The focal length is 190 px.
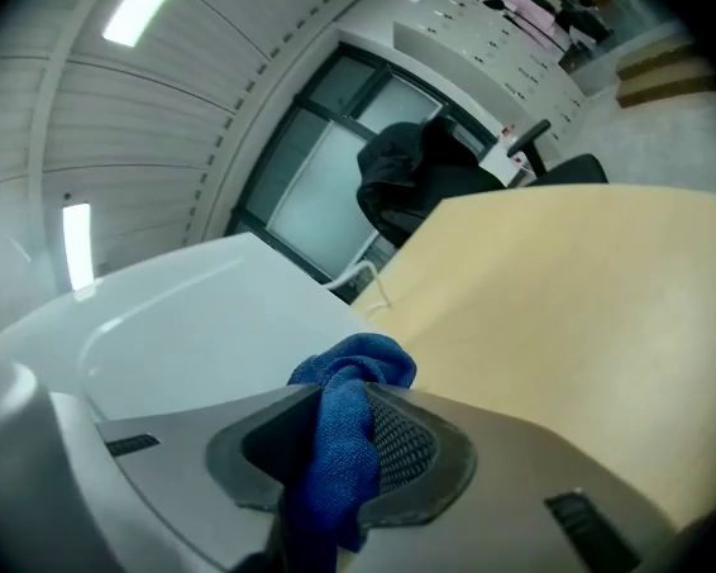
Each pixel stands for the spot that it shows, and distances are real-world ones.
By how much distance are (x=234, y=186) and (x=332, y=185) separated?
133.1cm

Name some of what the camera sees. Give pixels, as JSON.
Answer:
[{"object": "blue terry cloth", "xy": [361, 363]}]

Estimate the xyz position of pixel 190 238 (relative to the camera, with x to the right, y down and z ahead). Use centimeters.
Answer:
(-243.2, -72.6, 217.3)

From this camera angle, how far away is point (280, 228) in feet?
8.243

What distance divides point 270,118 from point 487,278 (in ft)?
9.311

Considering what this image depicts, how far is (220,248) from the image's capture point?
172 millimetres

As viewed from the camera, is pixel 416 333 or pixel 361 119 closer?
pixel 416 333

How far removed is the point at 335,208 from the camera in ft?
7.691

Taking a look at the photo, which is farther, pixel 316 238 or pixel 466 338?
pixel 316 238

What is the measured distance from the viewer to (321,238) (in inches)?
98.48

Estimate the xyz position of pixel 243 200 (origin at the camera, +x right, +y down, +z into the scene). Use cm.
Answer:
(-166.7, -128.8, 240.9)

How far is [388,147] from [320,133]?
200.0 centimetres

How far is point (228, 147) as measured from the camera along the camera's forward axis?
1708mm

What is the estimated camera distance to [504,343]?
0.133m

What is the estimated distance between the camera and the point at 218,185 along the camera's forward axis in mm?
1894

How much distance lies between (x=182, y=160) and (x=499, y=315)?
2.731 metres

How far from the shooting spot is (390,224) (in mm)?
736

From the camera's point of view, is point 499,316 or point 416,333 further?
point 416,333
